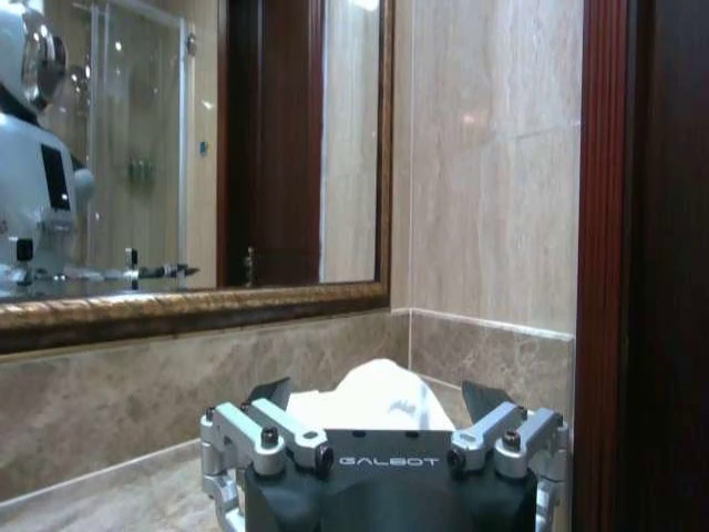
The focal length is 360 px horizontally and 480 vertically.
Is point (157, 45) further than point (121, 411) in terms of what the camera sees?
Yes

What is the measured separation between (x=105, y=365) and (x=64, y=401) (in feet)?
0.160

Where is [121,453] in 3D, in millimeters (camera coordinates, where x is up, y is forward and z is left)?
(-179, 469, 313)

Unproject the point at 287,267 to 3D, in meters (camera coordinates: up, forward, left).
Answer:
(0.009, 1.413, 0.285)

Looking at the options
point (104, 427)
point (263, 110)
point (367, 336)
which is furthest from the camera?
point (263, 110)

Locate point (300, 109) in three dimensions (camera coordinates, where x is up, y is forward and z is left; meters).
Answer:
(0.461, 1.378, 0.228)

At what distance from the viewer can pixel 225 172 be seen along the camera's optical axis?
1.598m

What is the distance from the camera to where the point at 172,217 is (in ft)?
6.283

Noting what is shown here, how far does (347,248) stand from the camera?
1.038 metres

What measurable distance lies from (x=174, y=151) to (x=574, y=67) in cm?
192.6

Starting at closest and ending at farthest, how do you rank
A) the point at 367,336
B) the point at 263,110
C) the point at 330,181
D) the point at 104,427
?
the point at 104,427, the point at 367,336, the point at 330,181, the point at 263,110

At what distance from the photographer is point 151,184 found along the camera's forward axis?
1933mm

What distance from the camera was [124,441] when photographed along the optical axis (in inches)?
18.60

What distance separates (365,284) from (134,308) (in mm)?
427

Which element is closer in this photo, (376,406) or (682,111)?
(376,406)

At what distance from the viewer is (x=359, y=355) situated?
0.768 meters

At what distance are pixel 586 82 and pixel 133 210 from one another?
87.25 inches

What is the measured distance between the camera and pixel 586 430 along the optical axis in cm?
61.1

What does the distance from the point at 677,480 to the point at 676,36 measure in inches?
22.42

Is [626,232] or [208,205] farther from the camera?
[208,205]

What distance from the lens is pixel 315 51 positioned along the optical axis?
116.9cm

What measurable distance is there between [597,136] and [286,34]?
48.60 inches

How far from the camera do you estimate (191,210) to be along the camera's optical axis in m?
1.875
